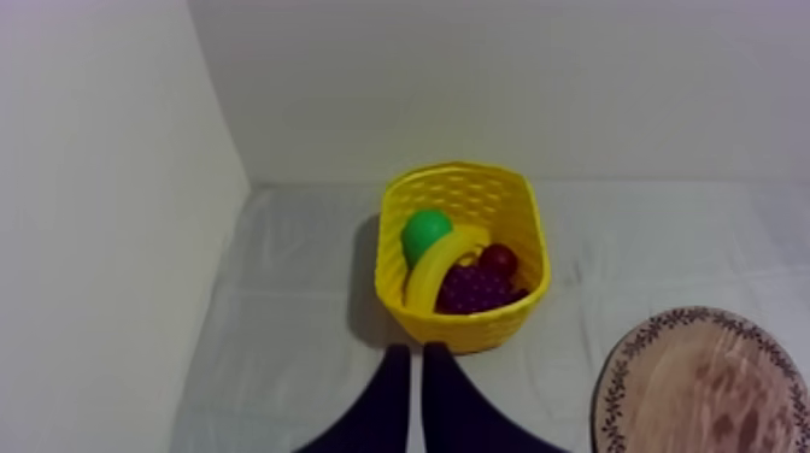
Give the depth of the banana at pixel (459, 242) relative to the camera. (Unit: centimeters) Roughly 59.2 cm from the viewpoint.
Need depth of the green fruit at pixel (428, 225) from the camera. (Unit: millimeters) It's about 612 mm away.
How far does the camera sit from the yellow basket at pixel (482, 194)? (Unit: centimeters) 65.1 cm or so.
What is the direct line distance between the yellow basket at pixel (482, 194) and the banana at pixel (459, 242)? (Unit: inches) Somewhere around 3.8 in.
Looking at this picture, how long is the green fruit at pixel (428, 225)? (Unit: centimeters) Around 7.2 cm long.
